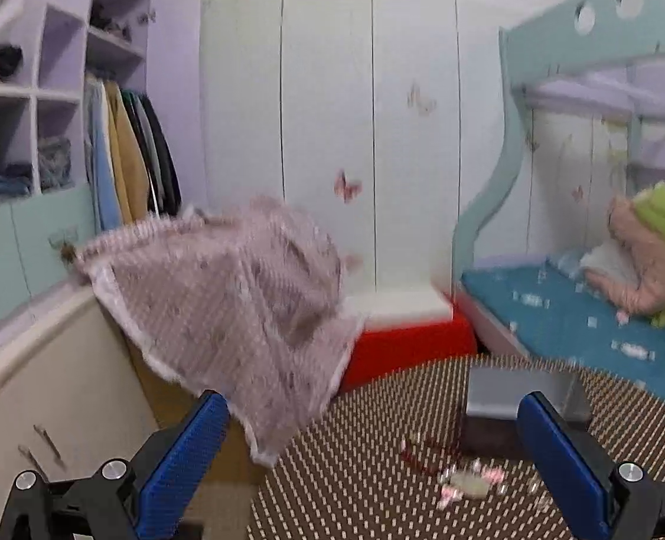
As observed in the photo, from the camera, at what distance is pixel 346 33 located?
4.431ft

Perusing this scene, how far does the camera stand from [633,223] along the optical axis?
3.607 ft

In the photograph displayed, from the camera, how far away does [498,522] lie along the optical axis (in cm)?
25.2

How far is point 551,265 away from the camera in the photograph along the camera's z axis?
1646 mm

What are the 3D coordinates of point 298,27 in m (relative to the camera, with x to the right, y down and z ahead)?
(-0.178, -1.066, 1.333)

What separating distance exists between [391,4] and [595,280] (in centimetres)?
155.0

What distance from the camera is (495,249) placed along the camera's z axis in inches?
65.17

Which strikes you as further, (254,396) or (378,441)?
(254,396)

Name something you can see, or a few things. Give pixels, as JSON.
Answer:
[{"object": "red beaded strand", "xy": [423, 453]}]

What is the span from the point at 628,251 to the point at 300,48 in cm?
166.0

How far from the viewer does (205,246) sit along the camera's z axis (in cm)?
86.6

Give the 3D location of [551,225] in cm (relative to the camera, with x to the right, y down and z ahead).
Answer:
(112.2, -24.7, 162.5)

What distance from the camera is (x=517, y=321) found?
3.871 feet

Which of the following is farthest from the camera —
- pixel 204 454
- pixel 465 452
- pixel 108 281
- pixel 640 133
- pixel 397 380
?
pixel 640 133

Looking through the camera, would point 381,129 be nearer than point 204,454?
No

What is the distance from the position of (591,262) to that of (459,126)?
865mm

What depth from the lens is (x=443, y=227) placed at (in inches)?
64.13

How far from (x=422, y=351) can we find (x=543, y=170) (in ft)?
3.560
